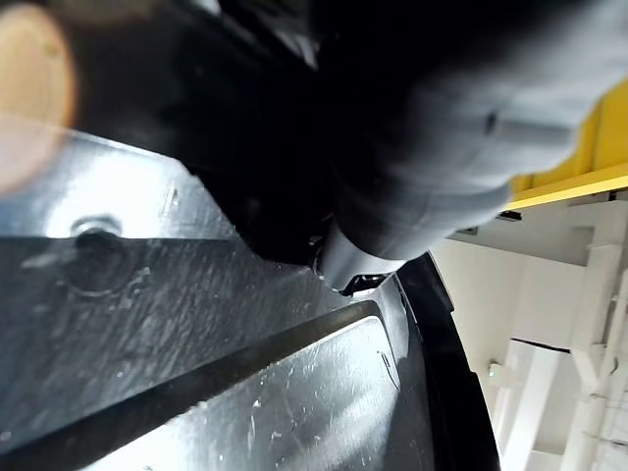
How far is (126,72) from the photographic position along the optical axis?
0.06m

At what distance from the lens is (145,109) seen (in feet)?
0.22

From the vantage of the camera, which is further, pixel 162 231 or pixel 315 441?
pixel 315 441

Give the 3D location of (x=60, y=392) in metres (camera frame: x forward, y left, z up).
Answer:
(0.050, 0.045, -0.026)

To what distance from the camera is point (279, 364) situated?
9.1 centimetres

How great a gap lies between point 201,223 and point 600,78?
8.0cm

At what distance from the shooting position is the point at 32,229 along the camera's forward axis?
49mm

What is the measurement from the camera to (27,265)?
0.05m

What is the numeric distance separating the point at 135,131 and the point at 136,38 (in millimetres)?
19

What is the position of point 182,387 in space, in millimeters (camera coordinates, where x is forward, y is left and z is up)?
(69, 33, -33)

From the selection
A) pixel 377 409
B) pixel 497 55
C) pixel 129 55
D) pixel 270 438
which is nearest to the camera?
pixel 497 55

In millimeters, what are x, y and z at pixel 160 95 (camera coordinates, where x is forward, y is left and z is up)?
(70, 38, 35)

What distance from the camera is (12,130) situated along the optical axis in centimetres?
4.6

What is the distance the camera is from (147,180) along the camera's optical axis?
68 millimetres

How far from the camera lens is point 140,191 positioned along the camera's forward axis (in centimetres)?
6.6

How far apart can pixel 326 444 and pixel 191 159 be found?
10.3 centimetres

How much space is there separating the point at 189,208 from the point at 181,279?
18mm

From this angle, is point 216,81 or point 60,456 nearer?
point 60,456

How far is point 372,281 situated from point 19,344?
0.279ft

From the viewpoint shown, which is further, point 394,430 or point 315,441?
point 394,430

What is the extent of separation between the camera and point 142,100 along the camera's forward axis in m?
0.07

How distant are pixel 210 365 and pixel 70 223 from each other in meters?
0.04

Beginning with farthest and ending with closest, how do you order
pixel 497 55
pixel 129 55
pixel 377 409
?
pixel 377 409 → pixel 129 55 → pixel 497 55
